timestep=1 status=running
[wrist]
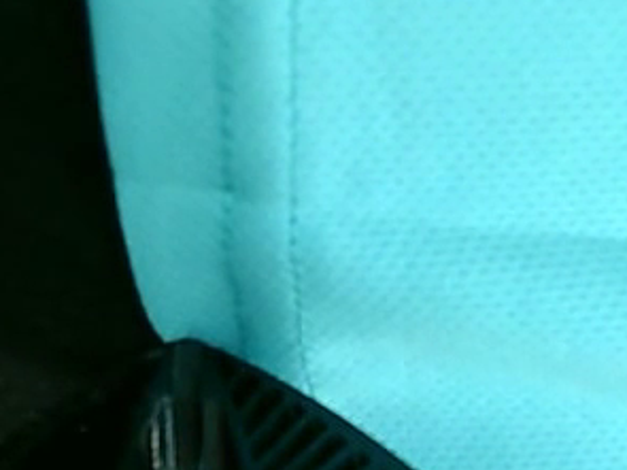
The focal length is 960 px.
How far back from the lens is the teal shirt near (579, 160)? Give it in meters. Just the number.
0.130
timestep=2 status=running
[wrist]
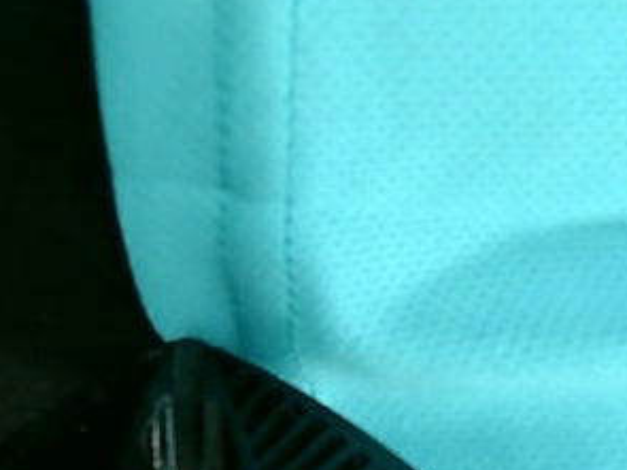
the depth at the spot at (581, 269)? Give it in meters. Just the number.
0.144
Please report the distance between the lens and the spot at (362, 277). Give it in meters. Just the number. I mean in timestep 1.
0.129
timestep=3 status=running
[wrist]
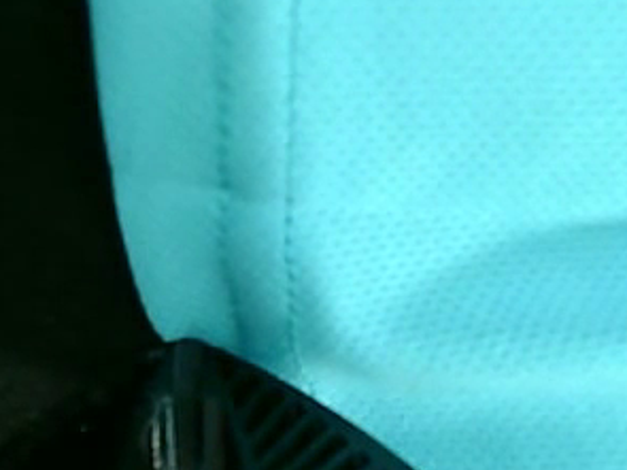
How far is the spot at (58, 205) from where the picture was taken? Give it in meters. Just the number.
0.134
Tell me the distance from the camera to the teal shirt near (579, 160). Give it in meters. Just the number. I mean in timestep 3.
0.139
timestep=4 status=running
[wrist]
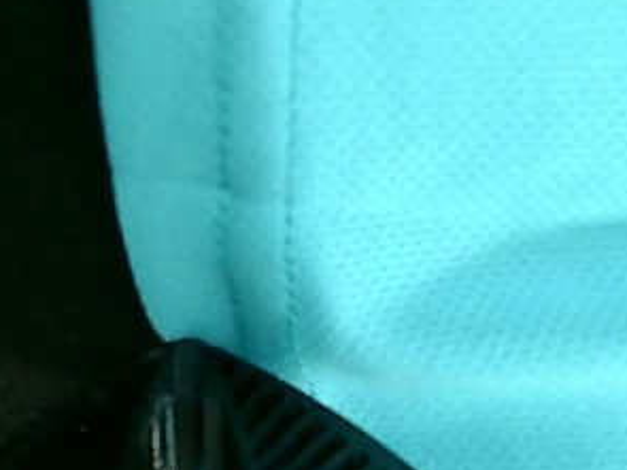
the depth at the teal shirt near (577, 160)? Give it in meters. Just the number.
0.138
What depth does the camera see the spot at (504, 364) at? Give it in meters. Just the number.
0.142
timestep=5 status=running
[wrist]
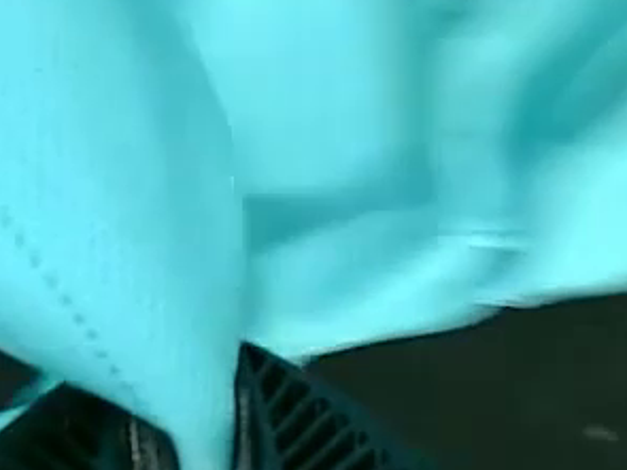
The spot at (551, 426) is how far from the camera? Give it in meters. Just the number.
0.231
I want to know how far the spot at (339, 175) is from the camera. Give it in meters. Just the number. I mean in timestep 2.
0.135
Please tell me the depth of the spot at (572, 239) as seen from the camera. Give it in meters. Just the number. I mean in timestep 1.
0.132
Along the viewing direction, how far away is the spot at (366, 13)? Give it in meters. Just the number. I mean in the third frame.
0.129
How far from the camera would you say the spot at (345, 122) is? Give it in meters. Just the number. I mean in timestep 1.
0.125
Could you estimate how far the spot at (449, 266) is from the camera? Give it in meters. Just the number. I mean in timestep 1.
0.129
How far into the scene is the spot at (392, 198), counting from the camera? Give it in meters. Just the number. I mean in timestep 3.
0.135
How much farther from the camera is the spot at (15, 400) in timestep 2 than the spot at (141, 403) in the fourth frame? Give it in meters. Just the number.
0.024
